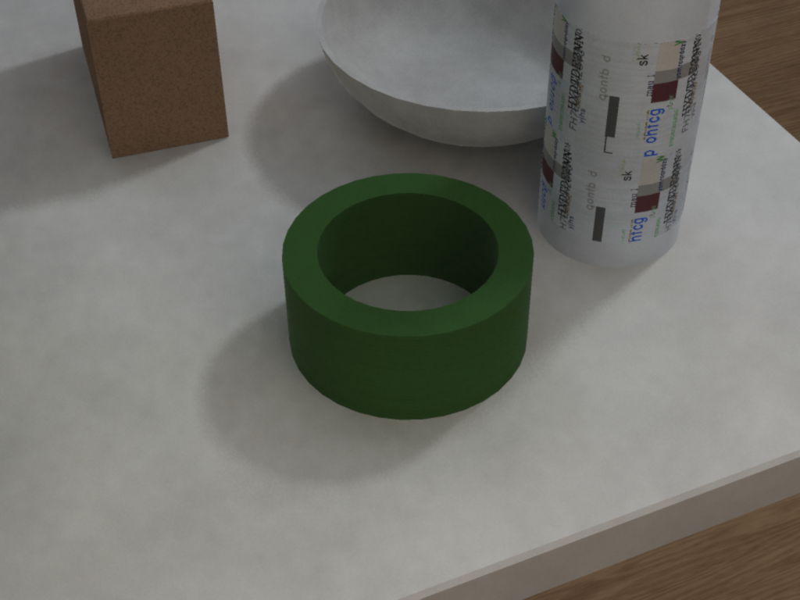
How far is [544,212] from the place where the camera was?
2.011 ft

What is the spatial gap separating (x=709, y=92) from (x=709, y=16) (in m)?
0.19

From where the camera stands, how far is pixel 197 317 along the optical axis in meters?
0.58

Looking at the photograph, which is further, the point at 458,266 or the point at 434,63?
the point at 434,63

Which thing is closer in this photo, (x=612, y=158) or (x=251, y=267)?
(x=612, y=158)

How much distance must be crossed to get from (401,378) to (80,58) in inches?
13.16

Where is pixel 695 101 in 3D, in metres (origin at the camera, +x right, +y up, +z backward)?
(0.127, 0.085, -0.557)

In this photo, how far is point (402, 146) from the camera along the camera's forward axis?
677mm

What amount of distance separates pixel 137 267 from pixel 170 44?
11.5cm

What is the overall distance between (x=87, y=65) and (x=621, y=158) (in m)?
0.33

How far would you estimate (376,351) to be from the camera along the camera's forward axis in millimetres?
510

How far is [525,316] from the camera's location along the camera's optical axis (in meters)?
0.54

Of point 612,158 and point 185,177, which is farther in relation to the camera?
point 185,177

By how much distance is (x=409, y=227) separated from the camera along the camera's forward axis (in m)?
0.58

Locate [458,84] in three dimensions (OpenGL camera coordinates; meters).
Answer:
(0.032, 0.118, -0.712)

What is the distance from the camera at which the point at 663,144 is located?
0.56m

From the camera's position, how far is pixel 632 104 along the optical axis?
54.3 centimetres
